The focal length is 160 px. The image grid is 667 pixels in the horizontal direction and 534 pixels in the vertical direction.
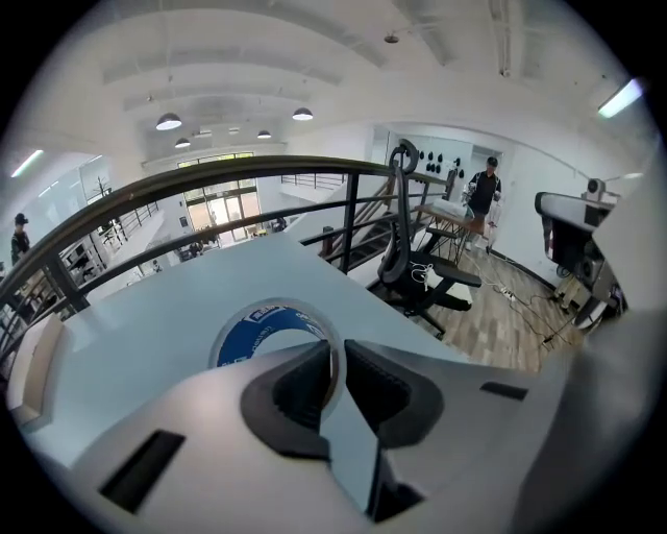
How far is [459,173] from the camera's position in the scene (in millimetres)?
3477

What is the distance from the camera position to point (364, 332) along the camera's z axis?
24.7 centimetres

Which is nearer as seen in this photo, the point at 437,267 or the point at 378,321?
the point at 378,321

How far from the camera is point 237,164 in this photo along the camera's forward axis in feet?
1.381

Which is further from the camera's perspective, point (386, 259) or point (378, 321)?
point (386, 259)

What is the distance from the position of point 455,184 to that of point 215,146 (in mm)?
8011

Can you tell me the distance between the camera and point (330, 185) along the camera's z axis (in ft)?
16.123

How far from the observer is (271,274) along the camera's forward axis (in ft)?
1.191

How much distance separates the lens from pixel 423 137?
361.8 cm

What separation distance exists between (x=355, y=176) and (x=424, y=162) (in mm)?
5003

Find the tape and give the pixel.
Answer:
[274, 321]

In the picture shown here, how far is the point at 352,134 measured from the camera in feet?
11.835

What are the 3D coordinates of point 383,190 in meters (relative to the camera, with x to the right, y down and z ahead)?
(1.153, -1.789, 3.396)

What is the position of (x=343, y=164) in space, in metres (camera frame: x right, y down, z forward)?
(0.047, -0.504, 0.695)

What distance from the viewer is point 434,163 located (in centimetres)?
381.5

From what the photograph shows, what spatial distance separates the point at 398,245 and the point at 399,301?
1.347ft

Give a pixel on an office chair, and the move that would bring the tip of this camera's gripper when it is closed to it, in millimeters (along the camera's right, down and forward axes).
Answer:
(405,250), offset (350, -131, 630)

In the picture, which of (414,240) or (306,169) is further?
(414,240)

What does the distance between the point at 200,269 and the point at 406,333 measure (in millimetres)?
536
